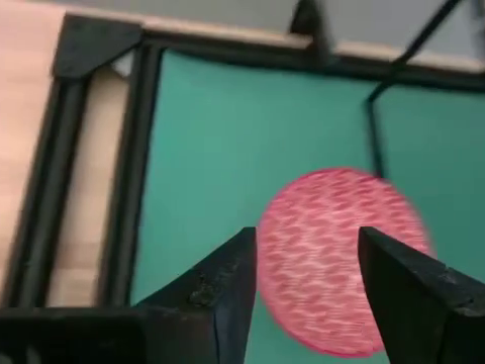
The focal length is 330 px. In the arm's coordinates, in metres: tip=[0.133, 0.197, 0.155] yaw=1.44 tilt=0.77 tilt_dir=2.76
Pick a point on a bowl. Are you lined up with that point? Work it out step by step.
Bowl: pixel (331, 257)
Going straight down, the gripper lands at: (243, 288)
Error right in the image ≈ 0.051 m
Error up in the image ≈ 0.015 m
Image right, in the arm's axes = (cos(yaw), sin(yaw)) = (cos(1.44), sin(1.44)) = (0.130, 0.991)
Image up, in the arm's axes = (-sin(yaw), cos(yaw)) = (-0.991, 0.130)
Move = error right * image right + error up * image up = 0.051 * (0.130, 0.991) + 0.015 * (-0.991, 0.130) = (-0.008, 0.052) m
New position = tip + move = (0.133, 0.197) + (-0.008, 0.052) = (0.125, 0.249) m
Length of the move = sqrt((-0.008)^2 + 0.052^2) = 0.053 m
Lined up (within 0.02 m)? 0.053 >= 0.02, so no
